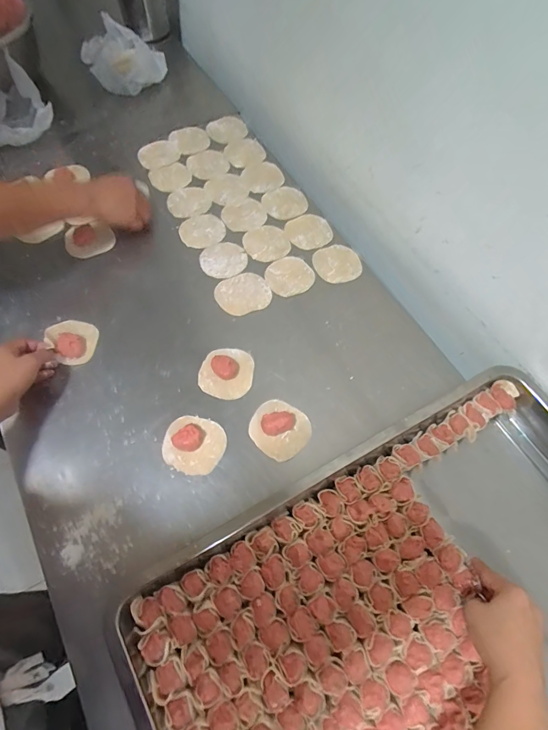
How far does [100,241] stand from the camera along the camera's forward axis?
67.7cm

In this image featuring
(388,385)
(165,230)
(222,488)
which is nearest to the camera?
(222,488)

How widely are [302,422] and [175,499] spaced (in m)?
0.194

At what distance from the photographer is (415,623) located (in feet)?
1.396

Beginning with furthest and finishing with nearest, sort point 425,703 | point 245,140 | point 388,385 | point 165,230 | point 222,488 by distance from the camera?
point 245,140
point 165,230
point 388,385
point 222,488
point 425,703

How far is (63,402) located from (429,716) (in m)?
0.556

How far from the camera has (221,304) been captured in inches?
24.67

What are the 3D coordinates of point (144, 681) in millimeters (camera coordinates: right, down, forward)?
(-130, 318, 386)

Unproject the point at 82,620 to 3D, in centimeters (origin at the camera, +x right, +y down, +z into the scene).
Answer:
(-21.7, 29.0, 43.6)

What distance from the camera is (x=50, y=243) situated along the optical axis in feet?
2.229

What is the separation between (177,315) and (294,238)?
0.246 m

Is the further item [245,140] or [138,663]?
[245,140]

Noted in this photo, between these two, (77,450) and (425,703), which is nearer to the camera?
(425,703)

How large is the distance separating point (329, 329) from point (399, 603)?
0.366 meters

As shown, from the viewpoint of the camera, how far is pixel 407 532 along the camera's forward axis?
0.462 meters

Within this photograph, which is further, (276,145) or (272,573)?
(276,145)

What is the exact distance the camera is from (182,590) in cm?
42.4

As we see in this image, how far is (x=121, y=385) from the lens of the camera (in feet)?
1.845

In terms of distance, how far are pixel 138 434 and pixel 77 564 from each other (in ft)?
0.549

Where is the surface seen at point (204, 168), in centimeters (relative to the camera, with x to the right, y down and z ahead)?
(-13.1, -36.4, 75.6)

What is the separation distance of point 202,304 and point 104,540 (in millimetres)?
355

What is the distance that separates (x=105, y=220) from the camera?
633 mm

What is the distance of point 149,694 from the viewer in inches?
14.94
